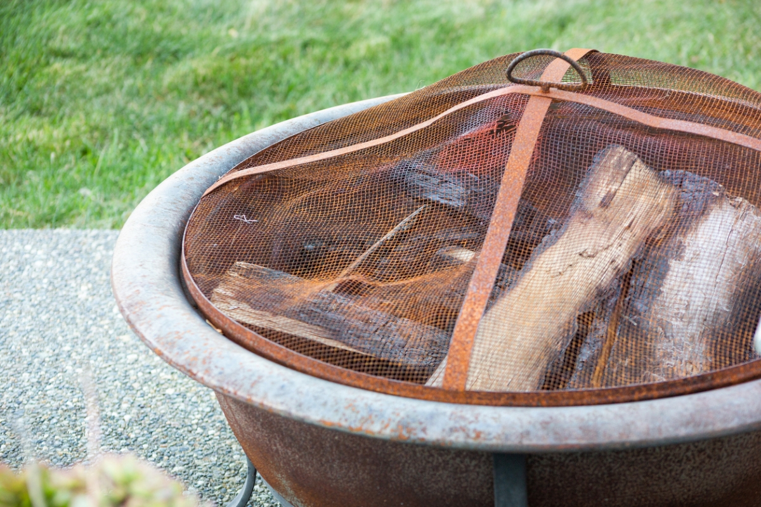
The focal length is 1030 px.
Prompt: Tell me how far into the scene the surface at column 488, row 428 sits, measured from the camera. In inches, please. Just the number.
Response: 36.6

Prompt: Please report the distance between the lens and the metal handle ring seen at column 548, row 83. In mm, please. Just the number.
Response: 1166

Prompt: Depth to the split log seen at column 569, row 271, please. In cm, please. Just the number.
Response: 113.9

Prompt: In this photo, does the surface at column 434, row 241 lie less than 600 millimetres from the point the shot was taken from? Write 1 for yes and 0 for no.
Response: 0

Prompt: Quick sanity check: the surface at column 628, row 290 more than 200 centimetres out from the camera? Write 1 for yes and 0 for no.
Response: 0

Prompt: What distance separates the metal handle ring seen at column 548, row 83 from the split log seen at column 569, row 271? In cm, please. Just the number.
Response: 21.4

